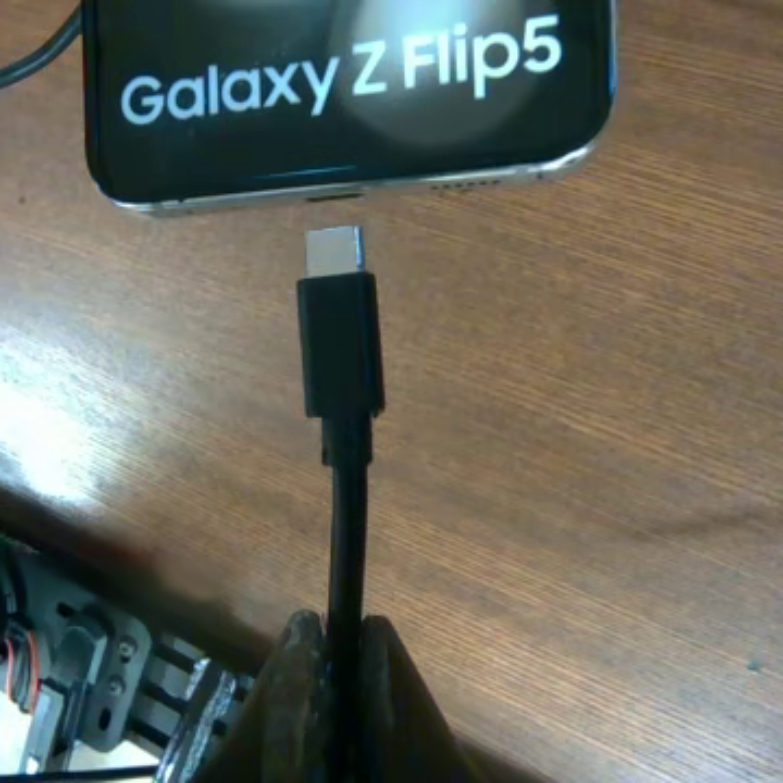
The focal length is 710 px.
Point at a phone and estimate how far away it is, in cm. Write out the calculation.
Location: (266, 98)
Opposite edges: (85, 106), (610, 106)
Span in pixels = 610 - 85 = 525 px
True span ≈ 6.2 cm
Depth = focal length · true span / span in pixels = 710 · 6.2 / 525 = 8.4 cm
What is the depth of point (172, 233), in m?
0.35
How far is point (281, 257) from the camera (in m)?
0.33
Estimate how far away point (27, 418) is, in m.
0.37
